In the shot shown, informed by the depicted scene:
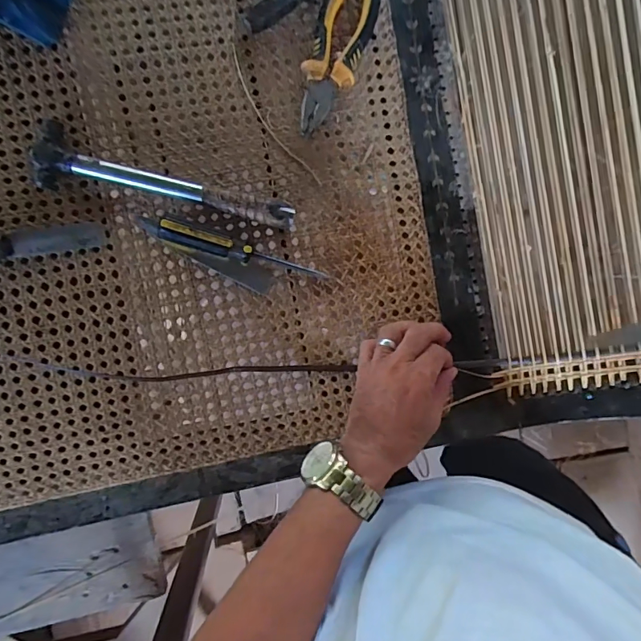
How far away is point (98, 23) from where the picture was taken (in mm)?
429

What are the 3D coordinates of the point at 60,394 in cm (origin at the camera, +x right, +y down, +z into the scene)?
(-24.5, 7.0, 43.2)

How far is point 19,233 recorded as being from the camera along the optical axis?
419 millimetres

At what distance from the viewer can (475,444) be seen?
77.7cm

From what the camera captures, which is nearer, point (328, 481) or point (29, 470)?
point (328, 481)

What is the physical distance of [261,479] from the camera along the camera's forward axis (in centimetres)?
45.7

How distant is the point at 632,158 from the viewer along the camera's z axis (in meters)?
0.439

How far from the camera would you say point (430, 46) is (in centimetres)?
47.2

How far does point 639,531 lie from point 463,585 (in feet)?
4.336

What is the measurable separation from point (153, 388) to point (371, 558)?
251mm

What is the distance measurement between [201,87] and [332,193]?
16.1cm

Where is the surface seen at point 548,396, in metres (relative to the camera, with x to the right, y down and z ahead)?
(0.242, 0.081, 0.487)

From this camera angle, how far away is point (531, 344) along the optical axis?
48.5 centimetres

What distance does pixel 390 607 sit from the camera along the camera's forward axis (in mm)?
307

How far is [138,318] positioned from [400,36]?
1.271 ft

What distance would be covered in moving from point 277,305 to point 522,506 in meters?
0.289

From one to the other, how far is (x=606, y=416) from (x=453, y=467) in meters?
0.348

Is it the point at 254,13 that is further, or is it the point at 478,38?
the point at 478,38

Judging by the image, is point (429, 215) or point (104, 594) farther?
point (104, 594)

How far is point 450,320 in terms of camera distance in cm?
48.1

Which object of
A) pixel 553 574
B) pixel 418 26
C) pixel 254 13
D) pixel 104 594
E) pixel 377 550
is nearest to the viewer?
pixel 553 574

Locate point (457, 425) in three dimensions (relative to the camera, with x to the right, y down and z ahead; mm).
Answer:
(145, 111, 485)

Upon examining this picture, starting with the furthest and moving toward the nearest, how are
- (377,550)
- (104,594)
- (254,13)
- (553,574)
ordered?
(104,594), (254,13), (377,550), (553,574)
